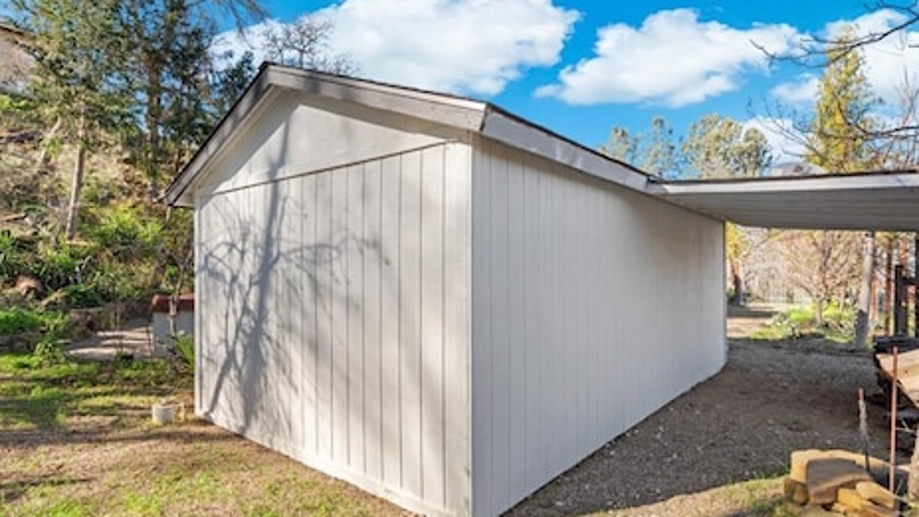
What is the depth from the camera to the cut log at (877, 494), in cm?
326.4
